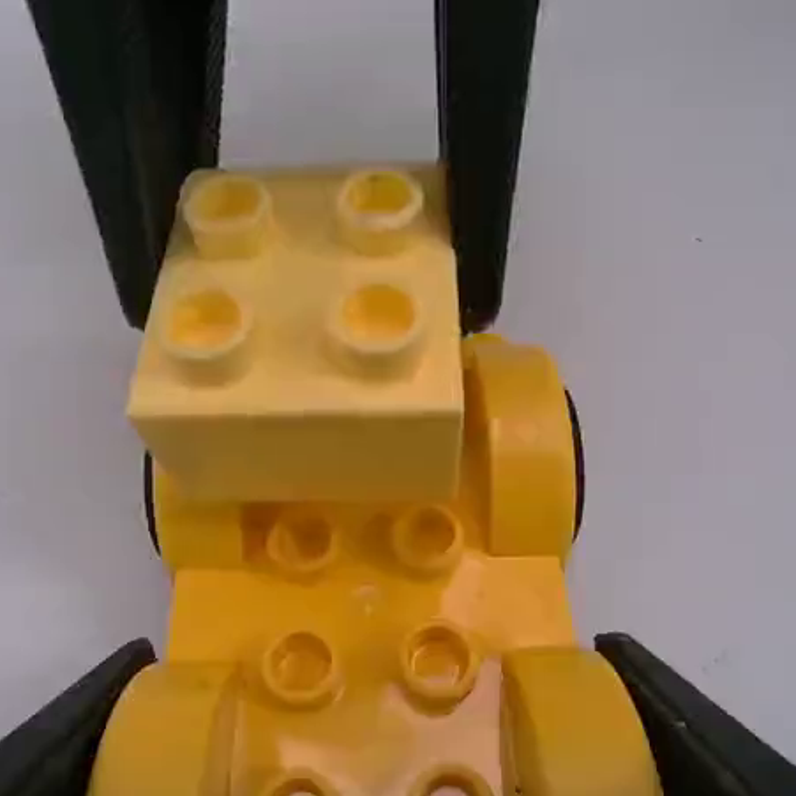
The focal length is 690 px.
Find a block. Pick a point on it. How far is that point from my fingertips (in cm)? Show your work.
Where the fingertips would meet: pixel (378, 675), depth ≈ 9.5 cm
Block: pixel (299, 375), depth ≈ 6.8 cm
Ahead = object depth − fingertip depth = 6.8 − 9.5 = -2.7 cm
Right of the fingertips ≈ -0.8 cm
Down from the fingertips ≈ -3.9 cm
Straight-line distance = √(ahead² + right² + down²) = √((-2.7)² + (-0.8)² + (-3.9)²) = 4.8 cm
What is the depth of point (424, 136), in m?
0.187
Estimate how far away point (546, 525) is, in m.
0.093
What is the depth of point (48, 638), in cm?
10.8
